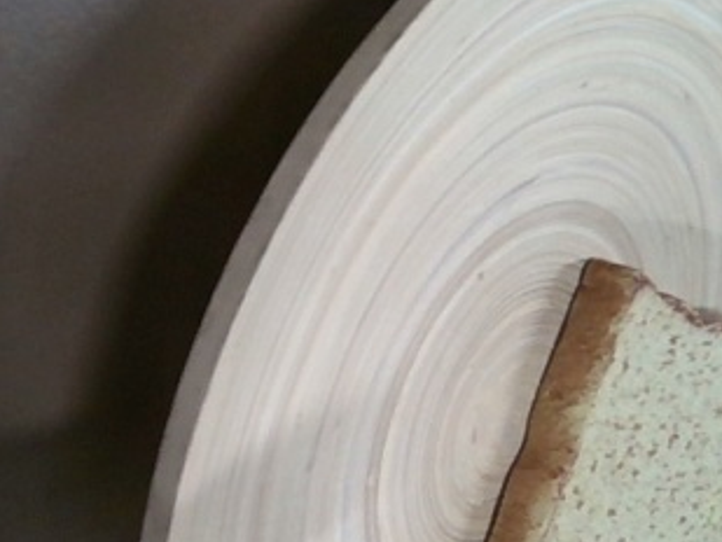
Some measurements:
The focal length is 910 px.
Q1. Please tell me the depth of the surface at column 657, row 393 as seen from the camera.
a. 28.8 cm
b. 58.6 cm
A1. a

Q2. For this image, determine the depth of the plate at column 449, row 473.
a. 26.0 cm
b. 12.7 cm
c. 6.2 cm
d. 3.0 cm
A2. a

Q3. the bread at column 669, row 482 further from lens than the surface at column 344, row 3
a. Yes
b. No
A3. a

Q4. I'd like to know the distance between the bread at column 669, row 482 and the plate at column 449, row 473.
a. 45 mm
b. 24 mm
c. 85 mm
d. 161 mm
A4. c

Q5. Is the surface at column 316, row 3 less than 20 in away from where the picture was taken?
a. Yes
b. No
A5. a

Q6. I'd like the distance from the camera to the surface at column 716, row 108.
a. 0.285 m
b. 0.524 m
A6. a

